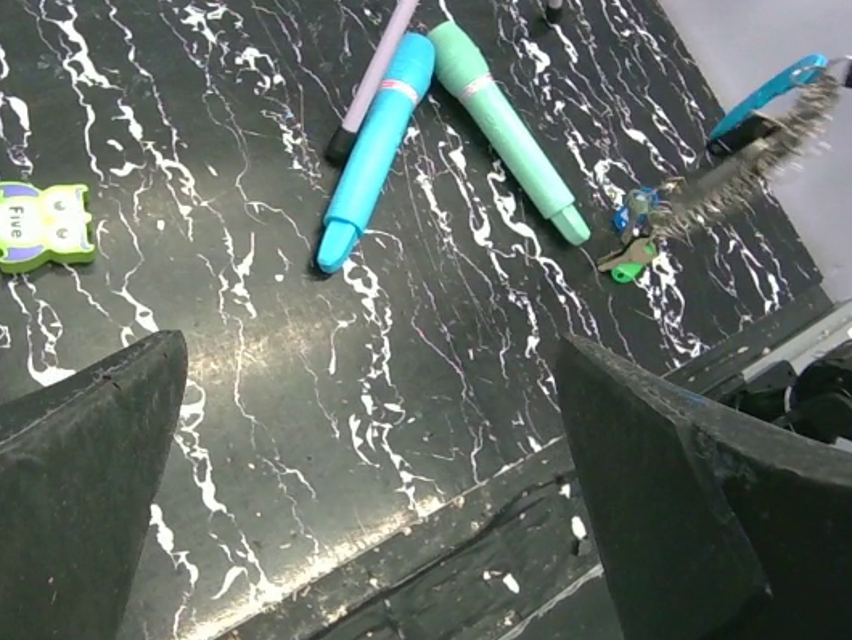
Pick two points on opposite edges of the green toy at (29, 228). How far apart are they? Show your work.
True span ≈ 5.4 cm
Edge pixels: (29, 185), (29, 270)
Span in the image = 270 - 185 = 85 px
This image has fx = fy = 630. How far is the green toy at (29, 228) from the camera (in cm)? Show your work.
Distance = focal length * true span / span in the image = 630 * 5.4 / 85 = 40.0 cm
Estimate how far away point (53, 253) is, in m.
0.39
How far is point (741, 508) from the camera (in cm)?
7.4
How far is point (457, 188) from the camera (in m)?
0.56
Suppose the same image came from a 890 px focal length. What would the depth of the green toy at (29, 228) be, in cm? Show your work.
Distance = focal length * true span / span in the image = 890 * 5.4 / 85 = 56.5 cm
